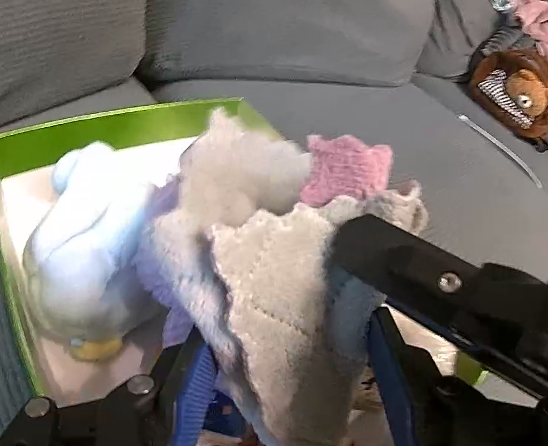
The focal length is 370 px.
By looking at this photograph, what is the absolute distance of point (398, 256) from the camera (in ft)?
0.29

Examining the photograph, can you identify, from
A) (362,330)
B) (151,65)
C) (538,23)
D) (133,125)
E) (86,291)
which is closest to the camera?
(362,330)

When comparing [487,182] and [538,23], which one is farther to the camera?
[538,23]

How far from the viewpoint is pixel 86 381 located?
16.1cm

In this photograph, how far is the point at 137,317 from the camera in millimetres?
168

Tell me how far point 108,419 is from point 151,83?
44.1 centimetres

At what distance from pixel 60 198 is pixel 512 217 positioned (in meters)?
0.58

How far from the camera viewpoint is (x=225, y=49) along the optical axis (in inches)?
16.96

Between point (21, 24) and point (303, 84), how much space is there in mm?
414

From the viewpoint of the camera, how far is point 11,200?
0.19m

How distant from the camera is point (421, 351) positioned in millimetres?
88

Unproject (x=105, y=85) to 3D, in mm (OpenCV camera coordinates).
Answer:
(-191, -152, 358)

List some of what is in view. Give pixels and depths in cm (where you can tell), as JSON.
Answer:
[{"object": "cloths", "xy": [281, 305], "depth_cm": 10.4}, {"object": "pale blue plush", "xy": [85, 251], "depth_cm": 14.6}, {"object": "green box", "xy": [109, 126], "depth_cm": 22.0}, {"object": "sofa", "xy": [2, 13]}]

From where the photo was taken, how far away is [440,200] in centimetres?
43.2

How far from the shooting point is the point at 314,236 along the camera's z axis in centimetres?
10.9

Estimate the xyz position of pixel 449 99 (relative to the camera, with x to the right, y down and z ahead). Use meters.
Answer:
(0.451, -0.323, 0.830)

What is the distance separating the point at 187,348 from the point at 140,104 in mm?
347

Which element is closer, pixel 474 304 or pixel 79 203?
pixel 474 304
